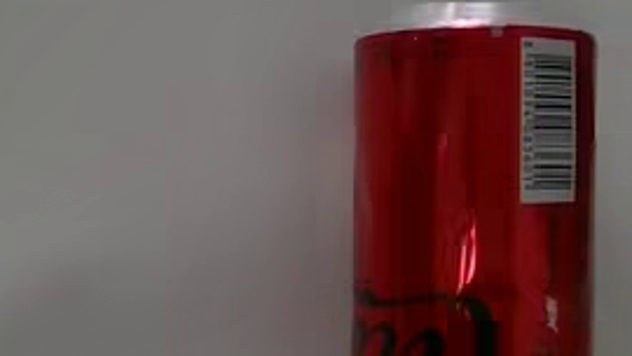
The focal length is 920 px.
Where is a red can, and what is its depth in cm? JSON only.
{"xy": [476, 162], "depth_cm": 17.9}
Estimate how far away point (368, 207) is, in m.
0.193
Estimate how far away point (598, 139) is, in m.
0.237
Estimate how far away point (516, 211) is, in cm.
17.8
